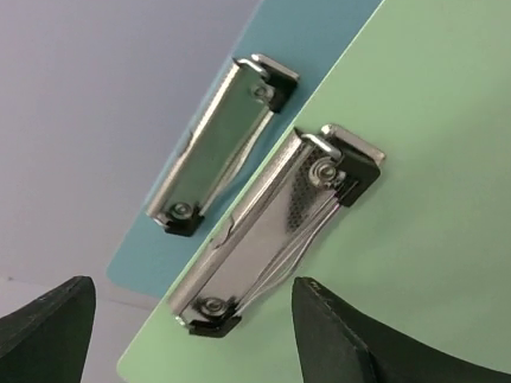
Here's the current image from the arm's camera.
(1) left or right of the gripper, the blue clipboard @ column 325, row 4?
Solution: Right.
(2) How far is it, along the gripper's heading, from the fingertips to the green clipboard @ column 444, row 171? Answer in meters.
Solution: Around 0.023 meters.
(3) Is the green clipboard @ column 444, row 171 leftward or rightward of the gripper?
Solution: Right.
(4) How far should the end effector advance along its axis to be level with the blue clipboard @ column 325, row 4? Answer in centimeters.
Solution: Around 8.2 centimeters.
